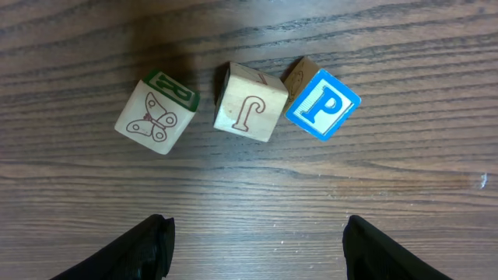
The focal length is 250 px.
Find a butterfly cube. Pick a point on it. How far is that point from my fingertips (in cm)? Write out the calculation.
Where the fingertips would meet: pixel (247, 230), depth: about 9.5 cm
Butterfly cube: pixel (156, 113), depth: about 12.2 cm
Forward = object depth - fingertip depth = 12.2 - 9.5 = 2.7 cm
Right of the fingertips: about -4.4 cm
Down from the fingertips: about -4.7 cm
Total distance = sqrt(forward^2 + right^2 + down^2) = sqrt(2.7^2 + (-4.4)^2 + (-4.7)^2) = 7.0 cm
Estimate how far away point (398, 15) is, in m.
0.139
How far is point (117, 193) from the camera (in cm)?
18.1
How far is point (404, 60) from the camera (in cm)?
15.1
